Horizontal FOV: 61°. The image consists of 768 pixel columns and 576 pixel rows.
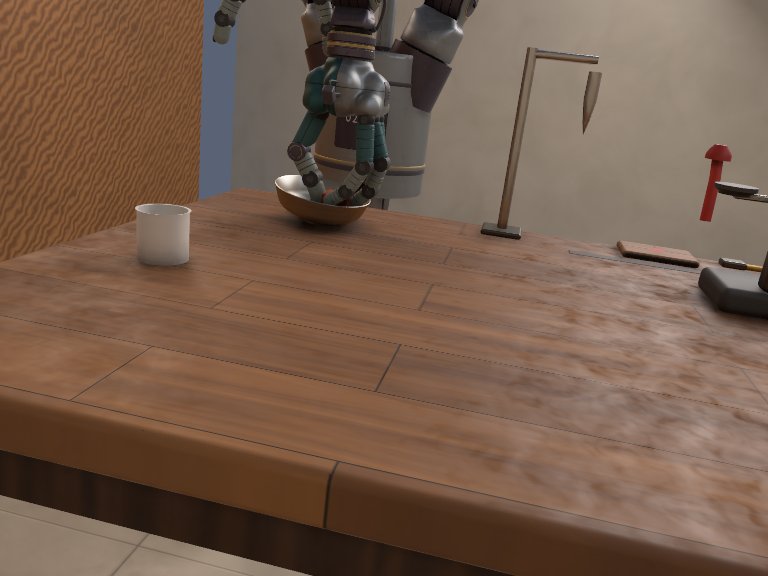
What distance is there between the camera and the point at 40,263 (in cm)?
82.1

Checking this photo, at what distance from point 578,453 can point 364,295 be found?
388mm

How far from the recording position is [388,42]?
1956mm

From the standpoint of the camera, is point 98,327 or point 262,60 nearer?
point 98,327

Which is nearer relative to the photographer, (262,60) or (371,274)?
(371,274)

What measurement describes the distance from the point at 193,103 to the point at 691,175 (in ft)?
10.411

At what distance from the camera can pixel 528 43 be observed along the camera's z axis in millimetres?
4278

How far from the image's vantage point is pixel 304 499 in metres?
0.468

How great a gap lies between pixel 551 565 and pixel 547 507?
0.037 meters

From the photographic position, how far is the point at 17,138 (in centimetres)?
243.9

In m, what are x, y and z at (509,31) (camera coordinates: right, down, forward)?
(0.826, -1.687, 4.283)

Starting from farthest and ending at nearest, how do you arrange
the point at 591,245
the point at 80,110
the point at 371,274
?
the point at 80,110, the point at 591,245, the point at 371,274

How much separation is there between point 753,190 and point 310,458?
0.791m

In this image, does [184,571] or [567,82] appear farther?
[567,82]

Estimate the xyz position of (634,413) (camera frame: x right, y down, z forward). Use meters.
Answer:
(0.234, 0.117, 0.607)

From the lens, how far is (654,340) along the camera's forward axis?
80.7 centimetres

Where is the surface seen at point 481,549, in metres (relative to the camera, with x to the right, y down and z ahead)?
(0.067, 0.180, 0.448)

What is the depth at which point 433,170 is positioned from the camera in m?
4.640

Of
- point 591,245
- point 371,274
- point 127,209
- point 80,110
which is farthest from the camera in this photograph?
point 127,209

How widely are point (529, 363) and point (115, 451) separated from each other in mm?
412

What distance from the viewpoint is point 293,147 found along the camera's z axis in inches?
46.04

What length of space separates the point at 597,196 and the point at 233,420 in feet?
14.116

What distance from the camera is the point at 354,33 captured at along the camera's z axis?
1.077 metres
